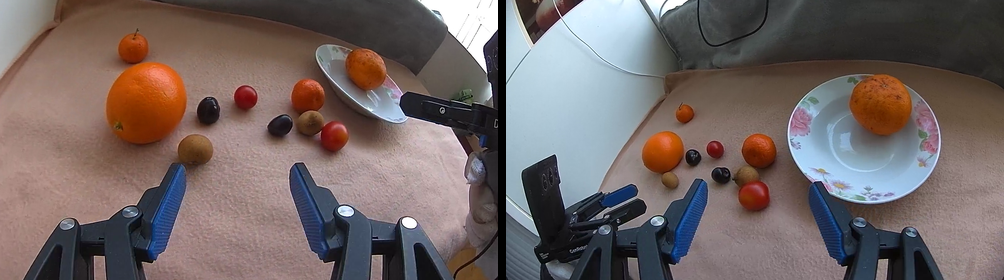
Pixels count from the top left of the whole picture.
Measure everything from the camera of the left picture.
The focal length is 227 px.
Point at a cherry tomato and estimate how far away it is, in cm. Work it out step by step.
Position in the image: (246, 96)
Opposite edges: (246, 85), (246, 110)
Apparent span = 110 - 85 = 25 px
Physical span ≈ 2.6 cm
Depth = focal length · physical span / apparent span = 227 · 2.6 / 25 = 23.6 cm
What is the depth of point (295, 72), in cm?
31.6
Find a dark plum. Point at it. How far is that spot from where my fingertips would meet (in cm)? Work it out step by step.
Where the fingertips would meet: at (238, 167), depth ≈ 13.1 cm
Dark plum: at (208, 110), depth ≈ 20.8 cm
Forward = object depth - fingertip depth = 20.8 - 13.1 = 7.7 cm
Right of the fingertips ≈ -2.7 cm
Down from the fingertips ≈ -3.3 cm
Total distance = √(forward² + right² + down²) = √(7.7² + (-2.7)² + (-3.3)²) = 8.8 cm
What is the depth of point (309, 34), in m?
0.40
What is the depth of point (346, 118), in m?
0.27
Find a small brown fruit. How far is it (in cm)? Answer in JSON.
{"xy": [195, 149], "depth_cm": 16.7}
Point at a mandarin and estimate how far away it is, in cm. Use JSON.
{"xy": [307, 95], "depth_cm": 24.0}
